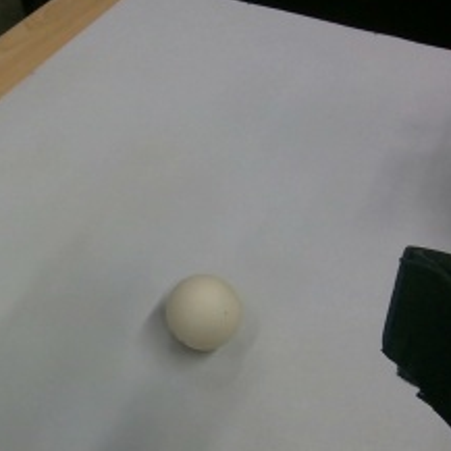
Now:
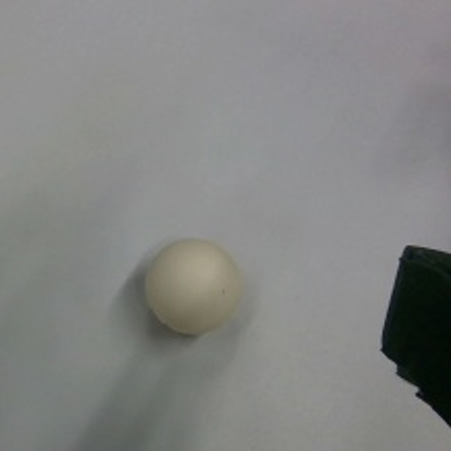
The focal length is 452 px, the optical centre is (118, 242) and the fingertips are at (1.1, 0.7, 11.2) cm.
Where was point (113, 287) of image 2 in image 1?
[140, 316]
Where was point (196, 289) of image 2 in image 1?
[203, 311]
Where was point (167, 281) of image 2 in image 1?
[181, 306]
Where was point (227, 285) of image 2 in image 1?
[229, 308]
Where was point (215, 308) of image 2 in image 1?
[220, 327]
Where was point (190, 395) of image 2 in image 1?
[203, 402]
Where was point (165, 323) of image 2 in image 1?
[181, 341]
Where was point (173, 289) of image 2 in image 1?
[185, 312]
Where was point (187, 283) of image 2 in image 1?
[196, 306]
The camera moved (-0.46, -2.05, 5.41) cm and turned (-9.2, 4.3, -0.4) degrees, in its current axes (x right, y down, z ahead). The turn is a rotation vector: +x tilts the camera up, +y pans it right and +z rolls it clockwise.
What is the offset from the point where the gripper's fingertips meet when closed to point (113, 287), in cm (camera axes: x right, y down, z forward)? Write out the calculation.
Same point in image 1: (140, 316)
Lens distortion: small
Without the rotation = (140, 316) rotated by (9.2, -4.3, 0.4) degrees = (106, 243)
Parallax in y = 243 − 287 = -44 px
Pixels from centre = 243 − 242 = 1 px
Depth = (focal length × move down − pixels from centre × move ahead) / parallax = (452 × (-2.05) − 1 × 5.41) / (-44) = (-926.6 − 5.41) / (-44) = -932.01 / (-44) = 21.2 cm
Right of the camera = (x − centre x) × depth / focal length = (113 − 118) × 21.2 / 452 = -0.2 cm
Down from the camera = (y − centre y) × depth / focal length = (287 − 242) × 21.2 / 452 = 2.1 cm
Offset = (right, down, depth) − fingertips = (-0.2, 2.1, 21.2) − (1.1, 0.7, 11.2) = (-1.3, 1.4, 10.0) cm
Between the fingers? no
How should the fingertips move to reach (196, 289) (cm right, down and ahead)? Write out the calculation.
Same point in image 1: (203, 311)
Lens distortion: small
Without the rotation = (203, 311) rotated by (9.2, -4.3, 0.4) degrees = (167, 238)
Parallax in y = 238 − 289 = -51 px
Pixels from centre = 238 − 242 = -4 px
Depth = (focal length × move down − pixels from centre × move ahead) / parallax = (452 × (-2.05) − (-4) × 5.41) / (-51) = (-926.6 − (-21.64)) / (-51) = -904.96 / (-51) = 17.7 cm
Right of the camera = (x − centre x) × depth / focal length = (196 − 118) × 17.7 / 452 = 3.1 cm
Down from the camera = (y − centre y) × depth / focal length = (289 − 242) × 17.7 / 452 = 1.8 cm
Offset = (right, down, depth) − fingertips = (3.1, 1.8, 17.7) − (1.1, 0.7, 11.2) = (2.0, 1.1, 6.5) cm
Between the fingers? no
